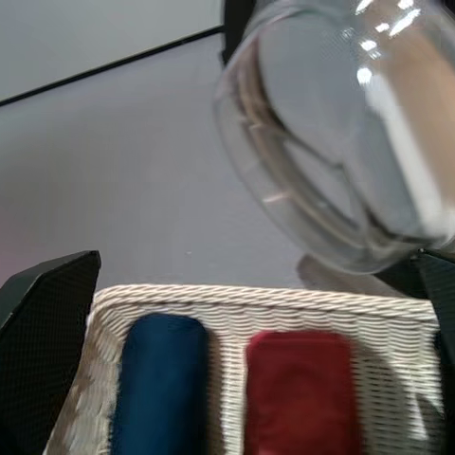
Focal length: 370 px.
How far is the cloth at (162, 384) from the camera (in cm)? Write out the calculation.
Physical size ≈ 7.4 cm
Edges: (119, 384), (205, 385)
Size in pixels = √((205 − 119)² + (385 − 384)²) = 86 px
Distance = focal length × physical size / size in pixels = 370 × 7.4 / 86 = 31.8 cm
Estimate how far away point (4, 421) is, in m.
0.063
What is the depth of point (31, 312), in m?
0.075
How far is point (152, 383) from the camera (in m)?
0.303
